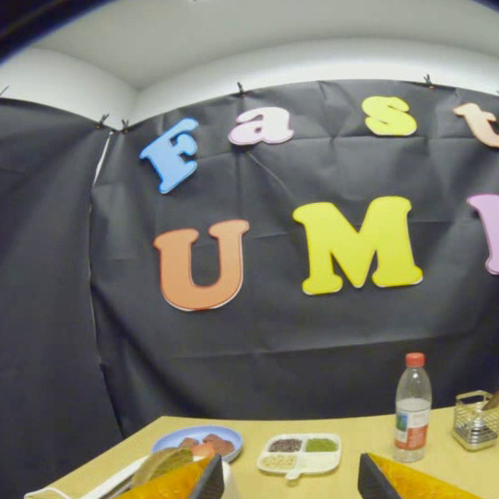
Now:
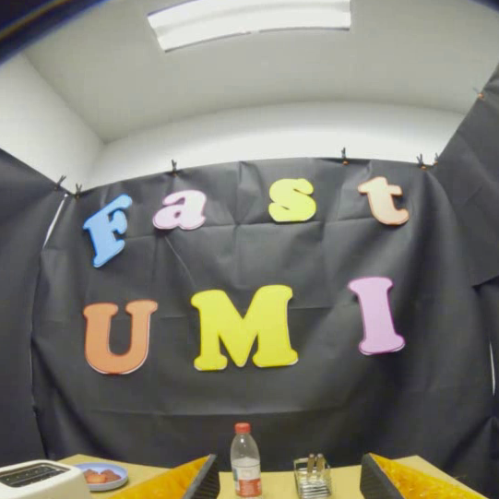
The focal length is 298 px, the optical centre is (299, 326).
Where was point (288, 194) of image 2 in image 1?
[383, 109]
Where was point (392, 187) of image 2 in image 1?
[486, 114]
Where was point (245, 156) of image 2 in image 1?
[321, 78]
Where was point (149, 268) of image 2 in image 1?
[233, 186]
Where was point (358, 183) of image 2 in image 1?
[451, 106]
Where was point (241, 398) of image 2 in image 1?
[361, 325]
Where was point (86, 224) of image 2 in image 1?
[143, 153]
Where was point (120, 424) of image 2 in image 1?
[213, 371]
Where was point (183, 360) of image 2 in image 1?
[288, 284]
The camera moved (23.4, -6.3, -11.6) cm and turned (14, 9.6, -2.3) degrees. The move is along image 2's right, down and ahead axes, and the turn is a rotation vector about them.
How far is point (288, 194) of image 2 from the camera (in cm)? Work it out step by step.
In image 1: (383, 109)
Lens distortion: too large to triangulate
Depth ≈ 110.7 cm
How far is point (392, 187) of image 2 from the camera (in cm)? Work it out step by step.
In image 1: (486, 114)
Lens distortion: too large to triangulate
Depth ≈ 111.6 cm
